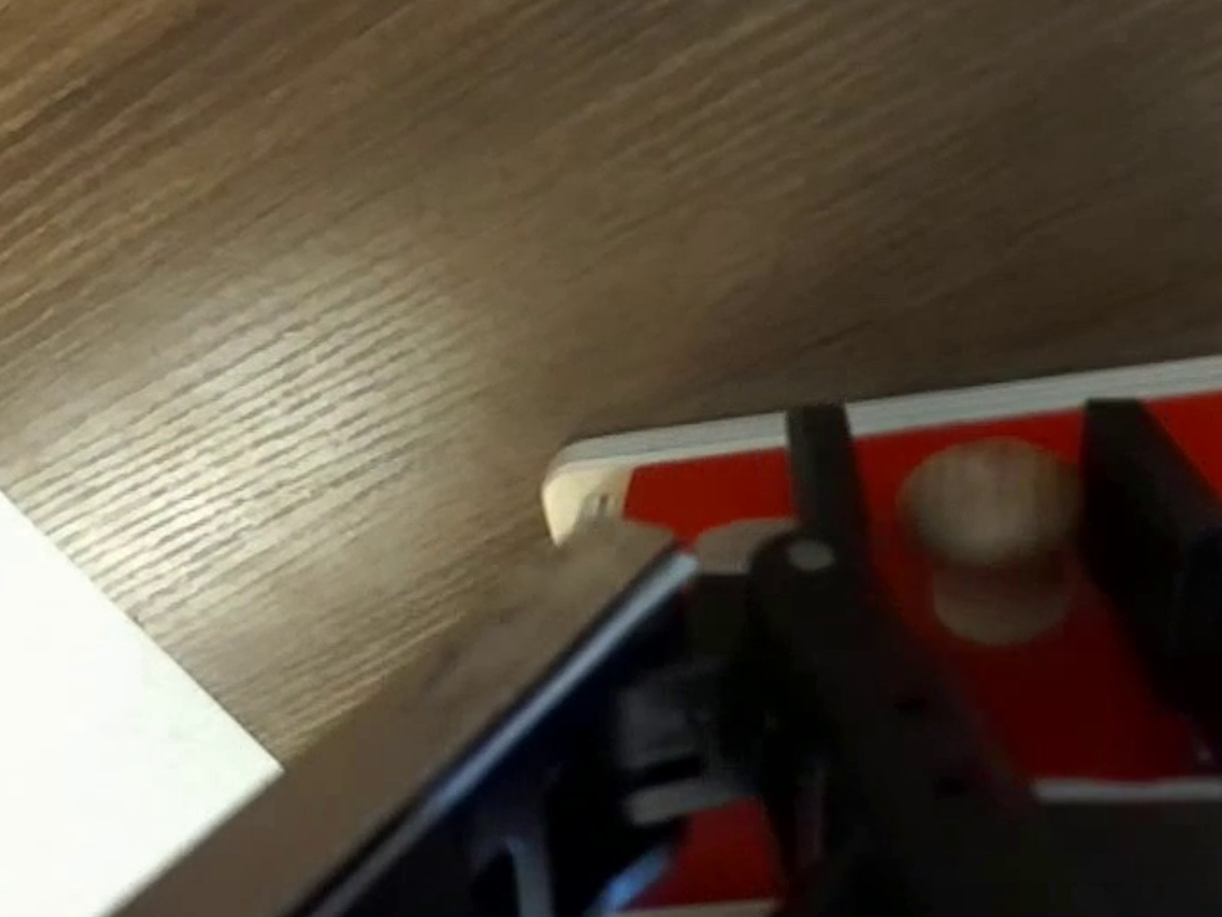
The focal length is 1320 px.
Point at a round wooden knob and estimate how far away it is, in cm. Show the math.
Position in the image: (988, 504)
Opposite edges: (990, 439), (990, 643)
Size in pixels = 643 - 439 = 204 px
True size: about 2.7 cm
Distance from the camera = focal length * true size / size in pixels = 1320 * 2.7 / 204 = 17.5 cm
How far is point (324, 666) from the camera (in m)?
0.263
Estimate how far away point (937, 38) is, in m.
0.190
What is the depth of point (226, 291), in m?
0.221
